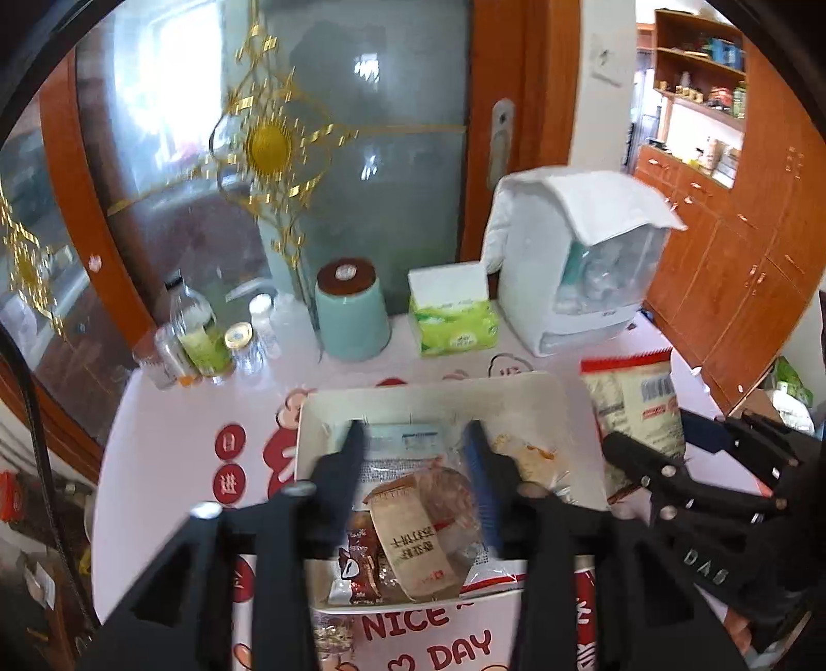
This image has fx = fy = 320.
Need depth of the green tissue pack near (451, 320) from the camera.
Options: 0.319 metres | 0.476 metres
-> 0.476 metres
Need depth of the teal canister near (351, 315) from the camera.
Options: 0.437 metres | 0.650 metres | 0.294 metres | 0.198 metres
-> 0.437 metres
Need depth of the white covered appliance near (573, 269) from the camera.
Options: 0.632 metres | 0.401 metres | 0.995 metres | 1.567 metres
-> 0.401 metres
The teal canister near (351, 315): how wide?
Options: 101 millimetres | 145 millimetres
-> 101 millimetres
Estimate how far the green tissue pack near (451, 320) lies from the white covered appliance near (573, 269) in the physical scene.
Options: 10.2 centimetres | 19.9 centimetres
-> 19.9 centimetres
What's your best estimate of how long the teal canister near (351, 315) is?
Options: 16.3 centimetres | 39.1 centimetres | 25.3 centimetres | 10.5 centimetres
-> 16.3 centimetres
